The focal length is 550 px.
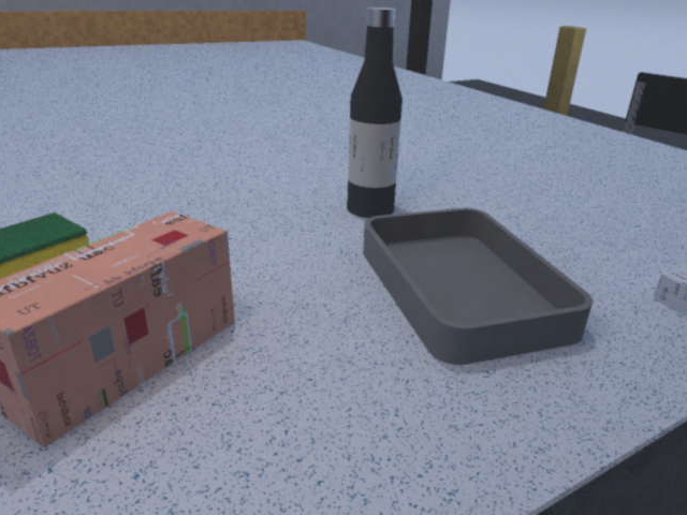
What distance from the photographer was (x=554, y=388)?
0.400 meters

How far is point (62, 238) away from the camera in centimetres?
52.1

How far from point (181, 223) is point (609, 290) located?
0.403 metres

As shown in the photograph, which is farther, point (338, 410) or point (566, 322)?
point (566, 322)

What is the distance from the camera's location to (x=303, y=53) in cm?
184.1

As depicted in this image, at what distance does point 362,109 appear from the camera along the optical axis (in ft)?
1.985

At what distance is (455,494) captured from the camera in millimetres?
318

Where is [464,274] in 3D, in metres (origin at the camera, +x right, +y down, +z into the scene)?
(0.121, 0.017, 0.542)

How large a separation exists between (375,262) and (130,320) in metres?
0.248

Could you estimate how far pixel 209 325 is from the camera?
1.438 ft

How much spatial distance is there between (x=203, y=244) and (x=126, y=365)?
0.326 feet

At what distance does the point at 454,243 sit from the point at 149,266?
0.344m

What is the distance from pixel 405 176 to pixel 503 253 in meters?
0.271

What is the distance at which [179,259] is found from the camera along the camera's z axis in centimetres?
39.1

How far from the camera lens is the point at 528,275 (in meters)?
0.525

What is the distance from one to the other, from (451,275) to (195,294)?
252 millimetres

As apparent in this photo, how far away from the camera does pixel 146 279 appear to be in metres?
0.371

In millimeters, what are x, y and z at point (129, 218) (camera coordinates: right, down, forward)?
(-249, -46, 643)

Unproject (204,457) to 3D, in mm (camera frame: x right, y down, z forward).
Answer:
(-86, 123, 339)
